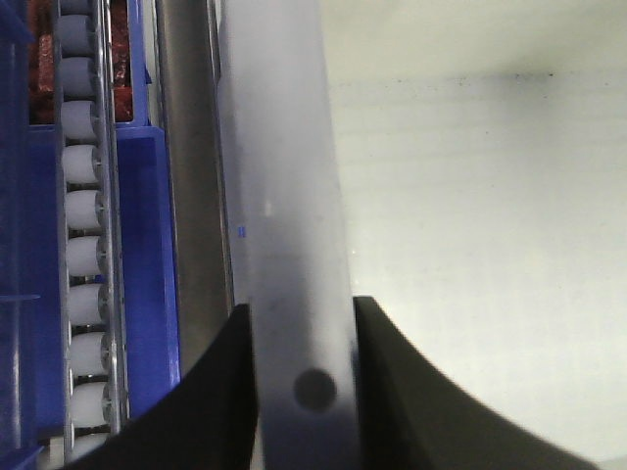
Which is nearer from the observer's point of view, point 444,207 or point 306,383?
point 306,383

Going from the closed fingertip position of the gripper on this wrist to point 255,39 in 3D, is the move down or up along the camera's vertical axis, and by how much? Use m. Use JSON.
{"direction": "up", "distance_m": 0.064}

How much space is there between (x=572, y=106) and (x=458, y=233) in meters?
0.115

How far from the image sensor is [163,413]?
0.075 meters

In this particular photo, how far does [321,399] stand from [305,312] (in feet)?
0.050

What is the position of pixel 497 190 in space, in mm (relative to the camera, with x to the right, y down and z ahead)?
(122, -17, 301)

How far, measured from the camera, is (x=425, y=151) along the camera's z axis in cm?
29.7

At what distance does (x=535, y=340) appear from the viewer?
29.0 cm

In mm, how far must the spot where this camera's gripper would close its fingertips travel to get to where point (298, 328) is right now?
35

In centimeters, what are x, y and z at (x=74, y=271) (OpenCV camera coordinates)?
(-15.2, 3.7, 32.9)

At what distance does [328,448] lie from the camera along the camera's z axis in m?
0.084

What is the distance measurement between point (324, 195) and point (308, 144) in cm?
1.0

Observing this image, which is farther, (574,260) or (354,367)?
(574,260)

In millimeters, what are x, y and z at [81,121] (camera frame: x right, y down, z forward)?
(-156, -68, 347)

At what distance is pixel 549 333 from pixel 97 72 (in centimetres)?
35.4

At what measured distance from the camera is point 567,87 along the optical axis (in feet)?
1.027

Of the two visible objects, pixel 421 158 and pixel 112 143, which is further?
pixel 112 143

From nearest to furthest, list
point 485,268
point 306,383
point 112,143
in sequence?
point 306,383, point 485,268, point 112,143

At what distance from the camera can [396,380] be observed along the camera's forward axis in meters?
0.084

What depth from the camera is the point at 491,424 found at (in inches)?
2.76

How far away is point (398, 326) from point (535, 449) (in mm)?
223

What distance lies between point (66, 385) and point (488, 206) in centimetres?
29.4

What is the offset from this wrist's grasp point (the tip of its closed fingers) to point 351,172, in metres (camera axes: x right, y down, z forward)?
(0.032, -0.059, 0.190)

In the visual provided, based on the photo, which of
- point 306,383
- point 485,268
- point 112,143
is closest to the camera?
point 306,383

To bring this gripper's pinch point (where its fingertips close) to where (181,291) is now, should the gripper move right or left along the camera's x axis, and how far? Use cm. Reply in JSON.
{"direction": "left", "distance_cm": 7.6}

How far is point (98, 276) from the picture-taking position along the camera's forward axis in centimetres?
33.9

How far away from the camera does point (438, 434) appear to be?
6.8 cm
